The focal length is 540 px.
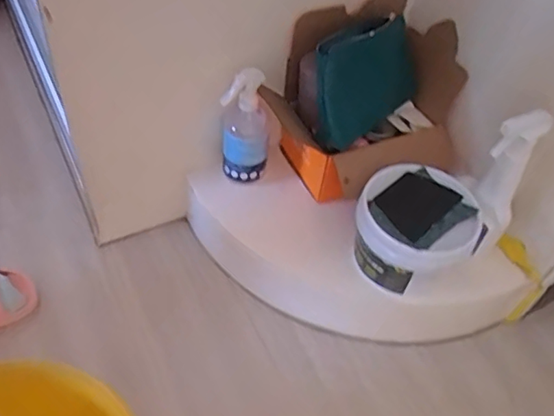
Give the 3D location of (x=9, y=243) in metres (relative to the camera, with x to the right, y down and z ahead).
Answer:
(-0.498, 0.066, 0.978)

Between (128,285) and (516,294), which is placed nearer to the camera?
(516,294)

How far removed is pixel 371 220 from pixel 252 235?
0.199m

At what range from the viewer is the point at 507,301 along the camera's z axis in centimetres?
84.4

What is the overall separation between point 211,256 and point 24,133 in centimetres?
58.2

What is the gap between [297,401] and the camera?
835mm

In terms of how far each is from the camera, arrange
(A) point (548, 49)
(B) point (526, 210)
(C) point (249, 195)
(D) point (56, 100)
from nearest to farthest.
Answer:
(A) point (548, 49)
(B) point (526, 210)
(C) point (249, 195)
(D) point (56, 100)

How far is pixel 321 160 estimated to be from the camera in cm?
85.5

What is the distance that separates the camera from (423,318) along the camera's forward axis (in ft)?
2.728

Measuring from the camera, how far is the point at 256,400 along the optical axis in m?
0.831

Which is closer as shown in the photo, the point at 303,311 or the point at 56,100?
the point at 303,311

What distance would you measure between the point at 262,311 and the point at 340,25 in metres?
0.468

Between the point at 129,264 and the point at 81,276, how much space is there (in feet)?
0.283

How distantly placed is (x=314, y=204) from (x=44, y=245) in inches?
19.69

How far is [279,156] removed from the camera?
0.972 m

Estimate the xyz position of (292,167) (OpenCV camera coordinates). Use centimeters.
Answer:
(2.7, -7.1, 96.1)

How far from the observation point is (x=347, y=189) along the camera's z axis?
0.837m

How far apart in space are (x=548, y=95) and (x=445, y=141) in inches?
6.42

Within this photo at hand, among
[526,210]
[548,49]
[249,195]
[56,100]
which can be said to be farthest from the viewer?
[56,100]

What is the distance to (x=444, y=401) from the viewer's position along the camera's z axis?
0.851m

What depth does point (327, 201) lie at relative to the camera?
2.958ft

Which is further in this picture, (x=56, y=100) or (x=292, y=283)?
(x=56, y=100)

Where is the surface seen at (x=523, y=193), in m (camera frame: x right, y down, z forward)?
(0.354, -0.020, 0.804)
